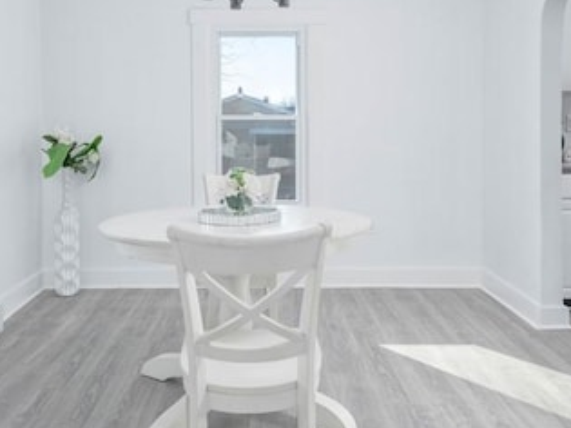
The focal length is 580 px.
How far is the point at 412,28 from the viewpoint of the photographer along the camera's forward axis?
171 inches

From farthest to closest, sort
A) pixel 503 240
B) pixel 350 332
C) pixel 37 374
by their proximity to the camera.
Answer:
pixel 503 240, pixel 350 332, pixel 37 374

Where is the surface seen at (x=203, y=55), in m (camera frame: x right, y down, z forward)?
(-0.63, -1.22, 4.27)

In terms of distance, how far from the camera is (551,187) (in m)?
3.63

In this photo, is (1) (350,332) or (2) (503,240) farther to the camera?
(2) (503,240)

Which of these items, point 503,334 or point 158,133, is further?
point 158,133

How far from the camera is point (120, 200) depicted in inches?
173

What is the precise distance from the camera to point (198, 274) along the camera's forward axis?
1673 millimetres

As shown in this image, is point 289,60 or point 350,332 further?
point 289,60

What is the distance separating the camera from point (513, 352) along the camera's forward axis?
10.9 ft

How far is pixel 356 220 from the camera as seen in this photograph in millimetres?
2596

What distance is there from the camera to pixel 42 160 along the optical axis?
4277mm

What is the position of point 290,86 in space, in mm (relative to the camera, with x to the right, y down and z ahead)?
(38, -1011, 4452)

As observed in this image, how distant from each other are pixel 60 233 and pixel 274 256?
3049 millimetres

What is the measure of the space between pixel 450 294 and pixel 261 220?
92.3 inches

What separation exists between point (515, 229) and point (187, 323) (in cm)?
295

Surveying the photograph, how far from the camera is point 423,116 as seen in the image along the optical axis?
14.6 feet

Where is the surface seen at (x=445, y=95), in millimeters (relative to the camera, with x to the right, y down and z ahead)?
(1218, -924, 4429)

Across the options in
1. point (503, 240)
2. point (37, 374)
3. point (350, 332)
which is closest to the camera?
point (37, 374)

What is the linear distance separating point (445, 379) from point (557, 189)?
1.46m

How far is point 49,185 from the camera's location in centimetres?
436

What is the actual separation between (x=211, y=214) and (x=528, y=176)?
2.24m

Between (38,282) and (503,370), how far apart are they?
10.5 ft
